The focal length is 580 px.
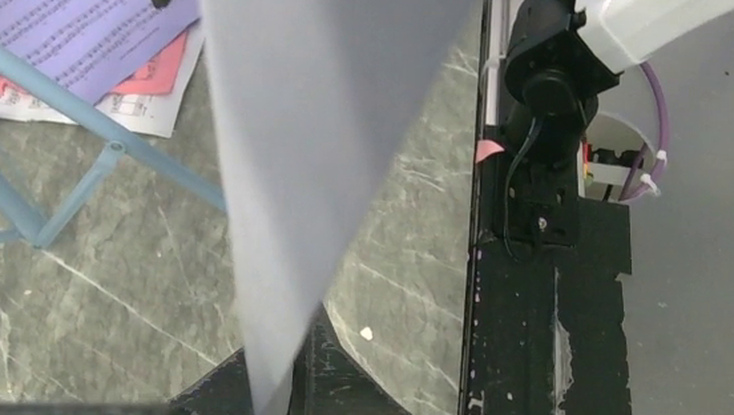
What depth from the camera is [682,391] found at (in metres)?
0.42

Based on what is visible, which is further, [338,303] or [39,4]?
[39,4]

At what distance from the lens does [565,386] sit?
0.42m

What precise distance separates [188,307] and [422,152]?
24.6cm

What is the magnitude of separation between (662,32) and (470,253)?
20.7 cm

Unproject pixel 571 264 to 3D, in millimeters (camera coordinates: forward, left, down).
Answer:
(473, -164, 46)

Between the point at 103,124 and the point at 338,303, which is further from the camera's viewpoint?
the point at 338,303

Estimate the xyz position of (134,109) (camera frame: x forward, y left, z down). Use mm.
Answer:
(535, 220, -93)

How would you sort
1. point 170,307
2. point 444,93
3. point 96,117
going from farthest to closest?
point 444,93, point 170,307, point 96,117

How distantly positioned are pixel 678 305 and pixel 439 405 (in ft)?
0.68

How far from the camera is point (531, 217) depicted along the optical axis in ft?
1.59

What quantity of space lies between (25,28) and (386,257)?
17.84 inches

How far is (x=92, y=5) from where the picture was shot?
605 millimetres

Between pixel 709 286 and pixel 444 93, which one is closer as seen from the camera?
pixel 709 286

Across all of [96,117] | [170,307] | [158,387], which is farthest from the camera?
[170,307]

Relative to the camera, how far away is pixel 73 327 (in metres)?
0.43

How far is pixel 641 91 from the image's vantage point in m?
0.58

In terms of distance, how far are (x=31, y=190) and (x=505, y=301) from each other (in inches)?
16.40

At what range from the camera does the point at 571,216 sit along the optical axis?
1.606 ft

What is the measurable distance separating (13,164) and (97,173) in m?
0.20

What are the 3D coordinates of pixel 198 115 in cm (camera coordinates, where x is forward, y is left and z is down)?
(54.0, 16.0, -8.7)

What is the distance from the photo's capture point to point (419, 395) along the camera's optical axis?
0.41 meters

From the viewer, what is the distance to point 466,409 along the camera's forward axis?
0.41m
